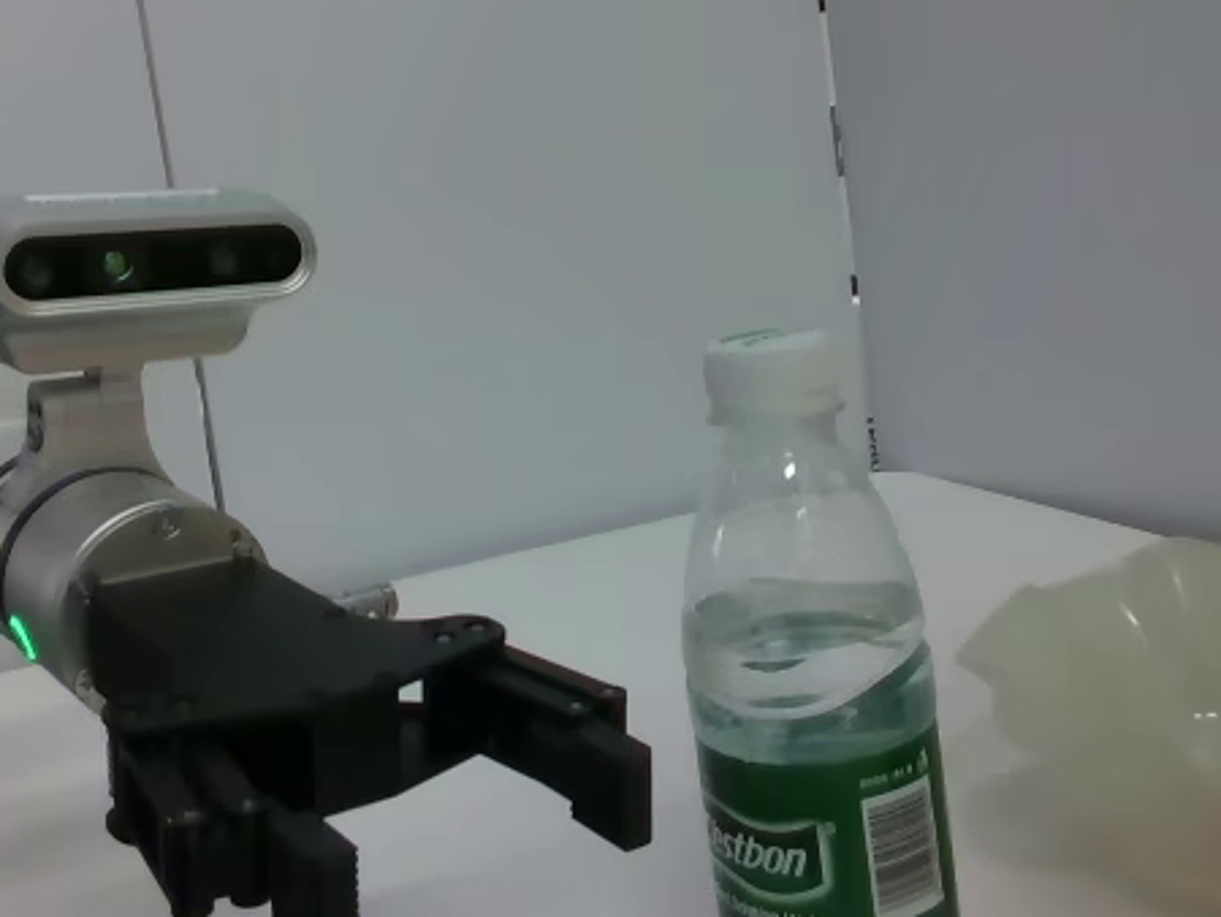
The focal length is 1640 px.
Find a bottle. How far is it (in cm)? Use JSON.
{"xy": [818, 679], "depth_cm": 38.1}
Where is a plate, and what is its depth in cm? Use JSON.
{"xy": [1157, 687], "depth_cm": 55.4}
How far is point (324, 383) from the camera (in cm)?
89.9
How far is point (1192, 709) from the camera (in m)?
0.551
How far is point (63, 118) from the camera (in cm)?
83.5
